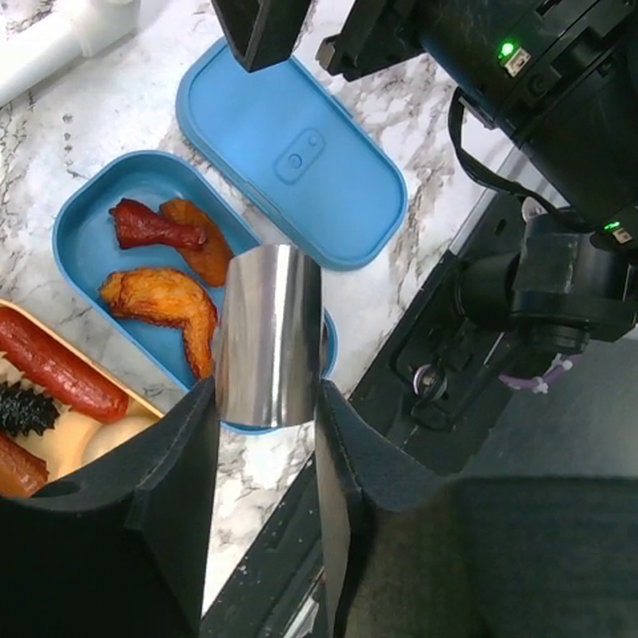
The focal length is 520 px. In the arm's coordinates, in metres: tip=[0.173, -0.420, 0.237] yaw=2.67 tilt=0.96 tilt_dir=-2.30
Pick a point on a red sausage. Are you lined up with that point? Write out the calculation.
Red sausage: pixel (43, 359)
Going straight down, the gripper lands at: (267, 391)
Offset right in the image: about -0.074 m
Offset up in the image: about 0.005 m
Image right, in the arm's axes = (cos(yaw), sin(yaw)) = (cos(2.67), sin(2.67)) = (-0.891, 0.454)
Image up, in the arm's axes = (-sin(yaw), cos(yaw)) = (-0.454, -0.891)
Move = offset right * image right + offset up * image up = -0.074 * (-0.891, 0.454) + 0.005 * (-0.454, -0.891) = (0.064, -0.038) m
New position = tip + move = (0.173, -0.420) + (0.064, -0.038) = (0.237, -0.458) m
Distance to move = sqrt(0.064^2 + (-0.038)^2) = 0.074 m
Lined up (within 0.02 m)? 0.074 >= 0.02, so no
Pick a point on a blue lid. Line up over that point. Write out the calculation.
Blue lid: pixel (267, 125)
Going straight down, the gripper lands at: (267, 391)
Offset right in the image: about 0.066 m
Offset up in the image: about 0.170 m
Image right, in the arm's axes = (cos(yaw), sin(yaw)) = (cos(2.67), sin(2.67)) = (-0.891, 0.454)
Image up, in the arm's axes = (-sin(yaw), cos(yaw)) = (-0.454, -0.891)
Move = offset right * image right + offset up * image up = 0.066 * (-0.891, 0.454) + 0.170 * (-0.454, -0.891) = (-0.136, -0.122) m
New position = tip + move = (0.173, -0.420) + (-0.136, -0.122) = (0.037, -0.542) m
Distance to move = sqrt((-0.136)^2 + (-0.122)^2) = 0.183 m
Already lined up (within 0.02 m)? 0.183 >= 0.02, so no
